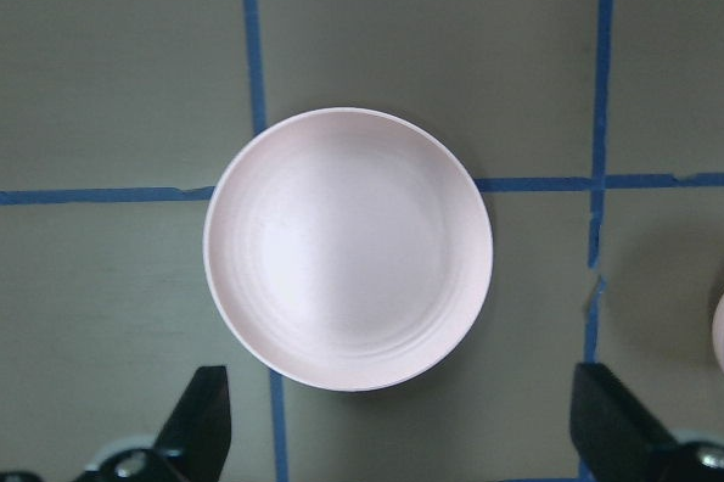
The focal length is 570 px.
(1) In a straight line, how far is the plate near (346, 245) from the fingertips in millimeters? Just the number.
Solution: 254
